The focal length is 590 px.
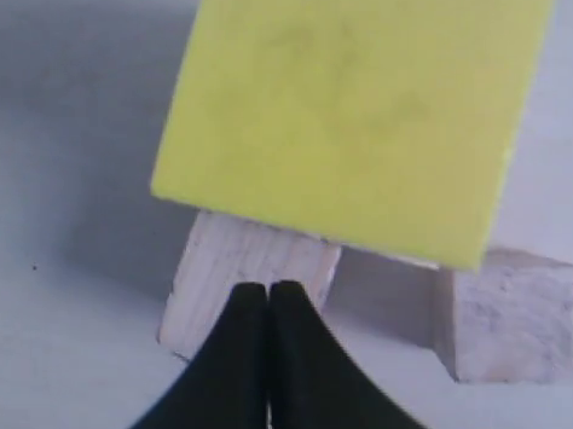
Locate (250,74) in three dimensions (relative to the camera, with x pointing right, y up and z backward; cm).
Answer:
(-0.6, 2.5, -10.4)

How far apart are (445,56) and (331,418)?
6.2cm

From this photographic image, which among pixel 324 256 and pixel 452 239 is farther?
pixel 324 256

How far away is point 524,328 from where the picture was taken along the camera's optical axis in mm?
202

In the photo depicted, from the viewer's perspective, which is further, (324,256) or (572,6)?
(572,6)

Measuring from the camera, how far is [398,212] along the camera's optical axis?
0.342 ft

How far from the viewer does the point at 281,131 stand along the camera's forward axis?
0.104 metres

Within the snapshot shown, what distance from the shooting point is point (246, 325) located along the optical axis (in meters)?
0.098

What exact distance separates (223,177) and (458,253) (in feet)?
0.140

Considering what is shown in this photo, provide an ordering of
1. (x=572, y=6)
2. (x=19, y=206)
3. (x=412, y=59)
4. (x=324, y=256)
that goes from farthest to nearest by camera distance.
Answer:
(x=19, y=206) → (x=572, y=6) → (x=324, y=256) → (x=412, y=59)

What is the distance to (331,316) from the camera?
246 mm

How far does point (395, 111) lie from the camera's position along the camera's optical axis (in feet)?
0.338

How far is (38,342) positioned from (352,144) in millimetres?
204

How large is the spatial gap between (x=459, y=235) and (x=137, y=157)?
0.174 meters

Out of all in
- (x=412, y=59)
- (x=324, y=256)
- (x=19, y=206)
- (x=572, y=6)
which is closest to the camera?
(x=412, y=59)

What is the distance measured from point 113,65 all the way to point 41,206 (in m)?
0.068

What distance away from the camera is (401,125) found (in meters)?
0.103

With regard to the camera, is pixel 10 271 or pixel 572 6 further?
pixel 10 271

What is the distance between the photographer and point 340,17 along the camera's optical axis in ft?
0.337

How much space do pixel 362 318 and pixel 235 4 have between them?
0.167 m

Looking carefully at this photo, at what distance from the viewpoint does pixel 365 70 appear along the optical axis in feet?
0.337

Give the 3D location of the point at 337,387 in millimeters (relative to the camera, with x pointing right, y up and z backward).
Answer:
(7, -23, -82)

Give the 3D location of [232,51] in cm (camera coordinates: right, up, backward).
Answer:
(-1.0, 2.9, -10.4)
